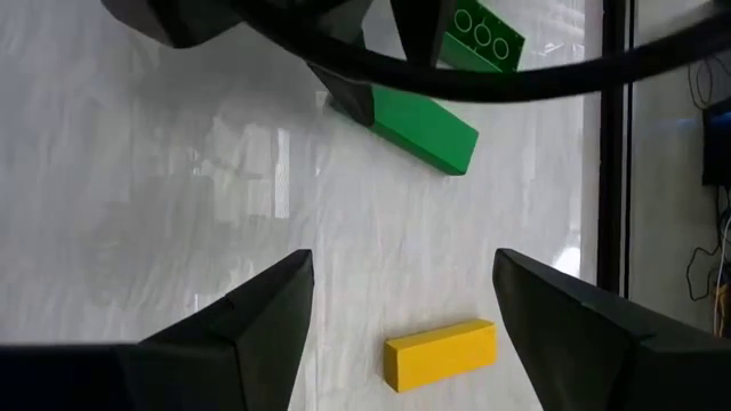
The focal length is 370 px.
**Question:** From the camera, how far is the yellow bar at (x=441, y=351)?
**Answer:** 0.221 meters, roughly.

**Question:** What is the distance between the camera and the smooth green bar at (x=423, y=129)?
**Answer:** It's about 0.214 meters away.

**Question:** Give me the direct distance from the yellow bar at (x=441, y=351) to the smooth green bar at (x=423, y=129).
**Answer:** Close to 0.131 meters.

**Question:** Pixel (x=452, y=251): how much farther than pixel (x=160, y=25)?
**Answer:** Pixel (x=452, y=251) sits 0.154 meters further back.

